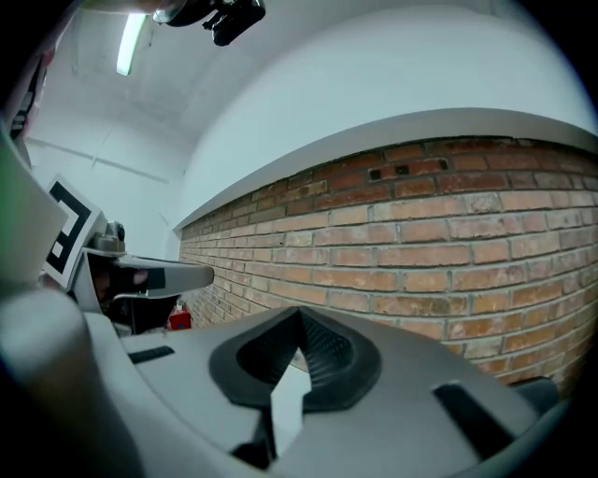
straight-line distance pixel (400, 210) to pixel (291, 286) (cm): 39
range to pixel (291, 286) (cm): 45
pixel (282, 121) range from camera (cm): 41
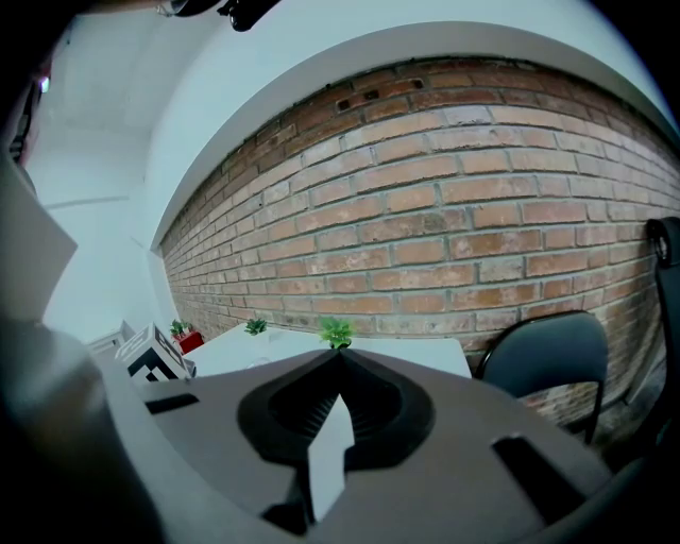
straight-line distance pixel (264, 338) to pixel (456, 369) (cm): 50
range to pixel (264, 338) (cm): 44
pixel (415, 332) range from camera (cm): 35
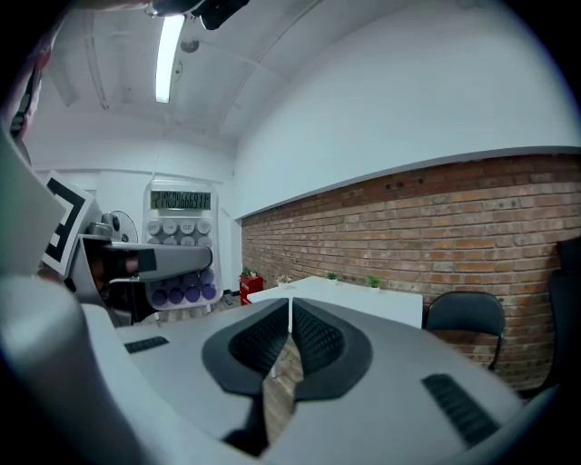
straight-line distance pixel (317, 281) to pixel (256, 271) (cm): 118
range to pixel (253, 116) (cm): 185
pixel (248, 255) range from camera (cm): 212
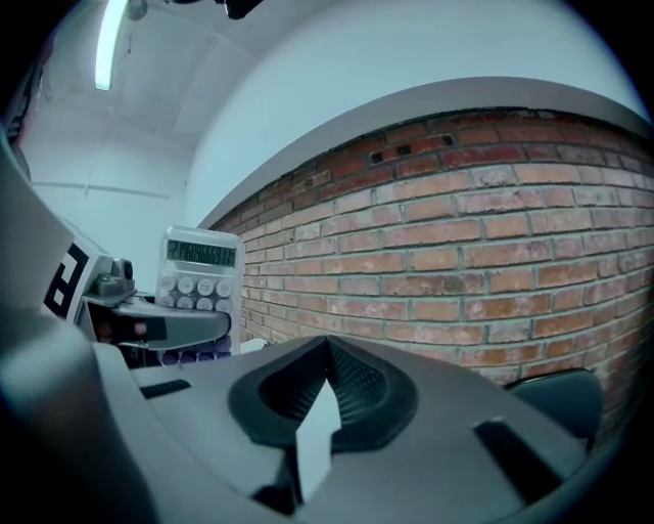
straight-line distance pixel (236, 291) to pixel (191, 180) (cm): 200
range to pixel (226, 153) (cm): 65
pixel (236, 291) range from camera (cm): 15
